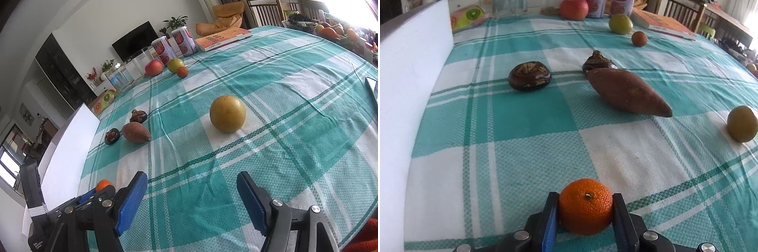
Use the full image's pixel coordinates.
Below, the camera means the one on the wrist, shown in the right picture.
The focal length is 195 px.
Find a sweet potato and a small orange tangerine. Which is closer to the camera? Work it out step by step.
Sweet potato: pixel (627, 91), depth ≈ 17.6 cm
Small orange tangerine: pixel (585, 210), depth ≈ 10.0 cm
Comparison: 10.0 < 17.6
Closer: small orange tangerine
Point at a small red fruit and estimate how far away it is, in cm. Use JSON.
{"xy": [639, 38], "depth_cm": 32.1}
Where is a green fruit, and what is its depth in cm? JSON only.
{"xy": [620, 23], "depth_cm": 34.4}
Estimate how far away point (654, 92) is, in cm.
17.8
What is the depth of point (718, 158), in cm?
17.5
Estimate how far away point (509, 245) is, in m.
0.070
